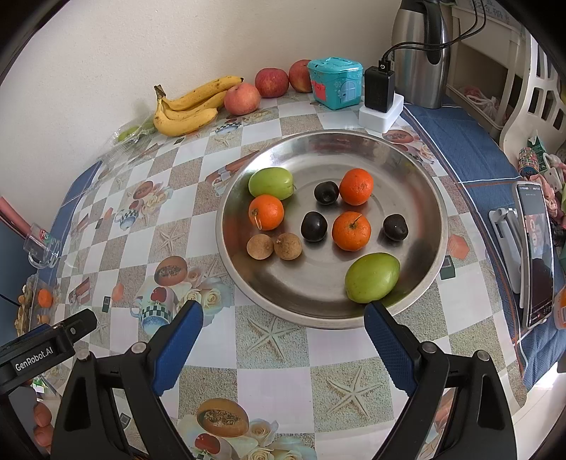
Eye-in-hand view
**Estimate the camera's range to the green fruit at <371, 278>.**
15.3 cm

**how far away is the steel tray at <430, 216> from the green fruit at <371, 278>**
9.9 cm

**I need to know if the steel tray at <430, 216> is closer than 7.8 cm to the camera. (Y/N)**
N

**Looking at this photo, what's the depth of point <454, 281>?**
16.1 cm

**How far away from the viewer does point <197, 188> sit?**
29.0 cm

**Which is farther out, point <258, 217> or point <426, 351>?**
point <258, 217>

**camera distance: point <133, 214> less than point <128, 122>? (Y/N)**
Y

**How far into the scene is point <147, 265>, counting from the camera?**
24.7 cm

